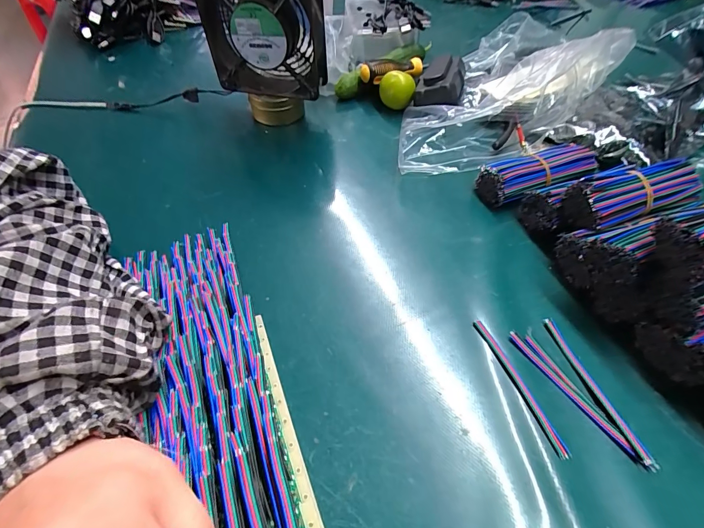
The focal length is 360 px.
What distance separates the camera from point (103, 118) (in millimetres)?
459

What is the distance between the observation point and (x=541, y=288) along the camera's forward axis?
288 mm

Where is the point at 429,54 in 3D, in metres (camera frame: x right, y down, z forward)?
(0.111, -0.300, 0.516)

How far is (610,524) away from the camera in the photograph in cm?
19.4

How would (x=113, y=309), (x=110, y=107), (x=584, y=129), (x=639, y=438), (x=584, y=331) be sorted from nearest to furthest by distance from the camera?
(x=113, y=309) < (x=639, y=438) < (x=584, y=331) < (x=584, y=129) < (x=110, y=107)

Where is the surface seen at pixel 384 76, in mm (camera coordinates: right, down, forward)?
(39, -228, 438)

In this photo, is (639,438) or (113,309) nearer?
(113,309)

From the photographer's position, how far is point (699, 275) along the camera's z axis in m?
0.198

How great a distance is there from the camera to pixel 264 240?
1.083 ft

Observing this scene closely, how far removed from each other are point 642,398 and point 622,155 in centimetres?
24.2

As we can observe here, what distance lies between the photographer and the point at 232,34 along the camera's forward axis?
0.373 meters

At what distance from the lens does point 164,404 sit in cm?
20.8

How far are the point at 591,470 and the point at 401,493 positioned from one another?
0.366ft

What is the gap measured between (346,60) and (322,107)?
72 mm

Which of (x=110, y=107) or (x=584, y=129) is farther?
(x=110, y=107)

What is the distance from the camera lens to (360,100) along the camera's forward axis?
1.531ft

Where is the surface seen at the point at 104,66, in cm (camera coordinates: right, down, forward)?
(-44.0, -35.1, 64.1)

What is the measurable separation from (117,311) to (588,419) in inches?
11.37

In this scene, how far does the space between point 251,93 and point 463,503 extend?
437mm

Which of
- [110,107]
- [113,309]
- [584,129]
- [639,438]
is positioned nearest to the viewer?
[113,309]

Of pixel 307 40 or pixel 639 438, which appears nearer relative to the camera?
pixel 639 438

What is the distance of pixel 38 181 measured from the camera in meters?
0.275

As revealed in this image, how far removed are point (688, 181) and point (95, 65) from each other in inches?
34.07
